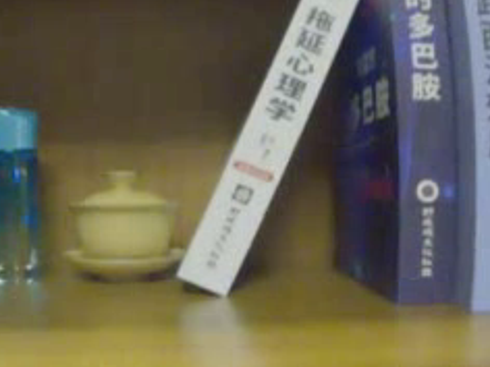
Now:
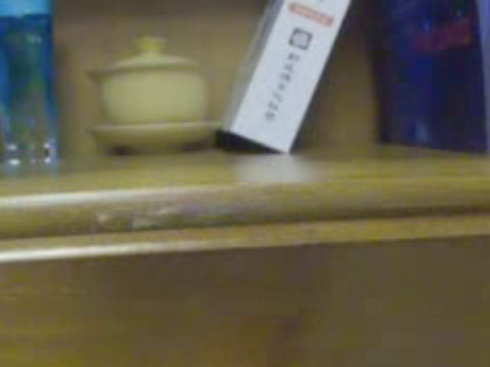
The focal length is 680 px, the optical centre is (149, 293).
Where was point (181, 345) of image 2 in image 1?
out of view
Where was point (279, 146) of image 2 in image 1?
[219, 290]
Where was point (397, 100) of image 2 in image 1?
[346, 230]
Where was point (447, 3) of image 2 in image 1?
[381, 155]
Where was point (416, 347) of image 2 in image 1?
out of view
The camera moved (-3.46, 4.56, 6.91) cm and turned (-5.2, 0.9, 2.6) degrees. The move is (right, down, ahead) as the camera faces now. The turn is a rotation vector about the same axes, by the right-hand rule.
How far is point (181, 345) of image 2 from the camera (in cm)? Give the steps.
In image 1: out of view, so can't triangulate
Depth by eye: about 16.0 cm
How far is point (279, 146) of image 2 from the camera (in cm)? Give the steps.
In image 1: (219, 290)
Lens distortion: too large to triangulate
Depth by eye: about 35.1 cm
